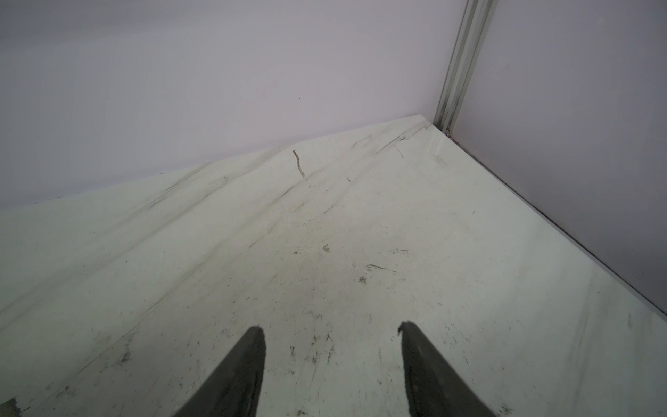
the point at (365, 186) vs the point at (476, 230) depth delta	56 millimeters
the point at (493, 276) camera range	255 millimeters
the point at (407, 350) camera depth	85 millimeters
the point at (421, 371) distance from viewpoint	73 millimeters
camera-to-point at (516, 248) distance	276 millimeters
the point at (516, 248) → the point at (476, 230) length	44 millimeters
